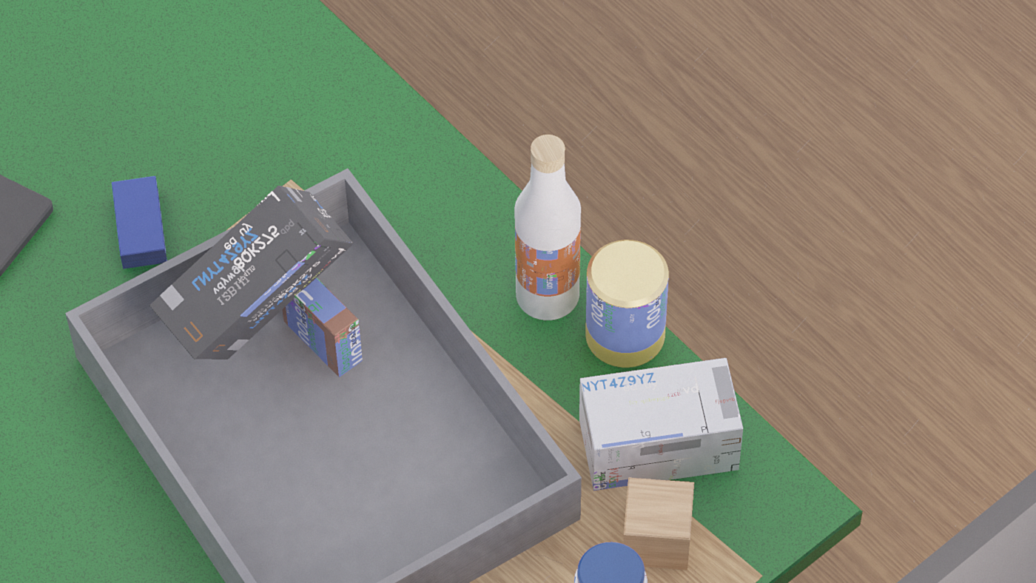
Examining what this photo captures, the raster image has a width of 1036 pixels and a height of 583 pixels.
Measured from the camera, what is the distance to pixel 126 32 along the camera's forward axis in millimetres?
2963

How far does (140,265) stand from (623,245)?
47.2cm

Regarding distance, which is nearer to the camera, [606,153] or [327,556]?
[327,556]

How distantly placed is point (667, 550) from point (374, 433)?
300 mm

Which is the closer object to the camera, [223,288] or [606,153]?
[223,288]

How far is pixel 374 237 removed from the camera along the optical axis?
9.106 feet

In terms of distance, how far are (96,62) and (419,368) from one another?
492 mm

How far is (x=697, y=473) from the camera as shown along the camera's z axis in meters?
2.669

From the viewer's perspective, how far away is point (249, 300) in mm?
2612

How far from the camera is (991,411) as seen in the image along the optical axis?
3.682 metres

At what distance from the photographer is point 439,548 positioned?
2.548 meters

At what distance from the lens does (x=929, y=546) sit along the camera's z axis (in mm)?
3577

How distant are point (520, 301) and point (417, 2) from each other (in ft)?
4.446

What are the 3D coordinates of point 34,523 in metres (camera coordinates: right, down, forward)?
(-0.435, 0.209, 2.652)

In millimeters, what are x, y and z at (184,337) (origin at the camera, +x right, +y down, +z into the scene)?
(-297, 41, 2624)

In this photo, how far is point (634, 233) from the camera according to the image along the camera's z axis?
3.836m
